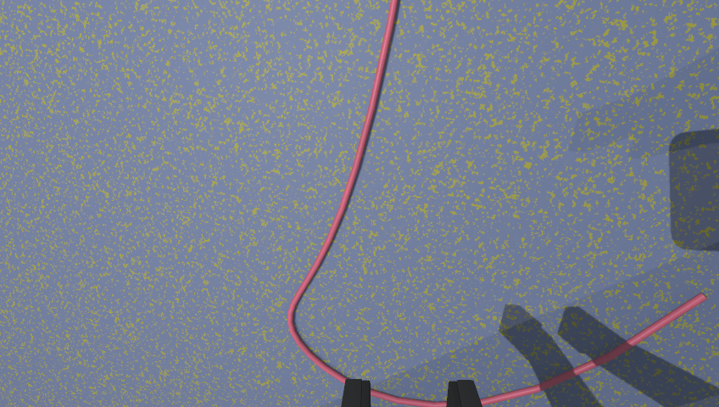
(1) Of the two, the surface at (313, 92) and the surface at (114, 254), which one is farther back?
Solution: The surface at (114, 254) is more distant.
(2) How far does the camera sit from the surface at (26, 14)?
Solution: Around 251 millimeters.
(3) Report the depth value at the surface at (384, 61).
Solution: I'd say 208 millimeters.
(4) quick q: the surface at (525, 14) farther from cam than the surface at (248, 130)?
Solution: nope
(5) Now find how far the surface at (114, 254) is from the surface at (384, 61).
Solution: Somewhere around 215 millimeters.
(6) What's the distance to the surface at (208, 199) from the camera position?
Solution: Somewhere near 253 millimeters.
(7) How far does the surface at (525, 14) sit from the surface at (248, 130)?
Solution: It comes to 152 millimeters.
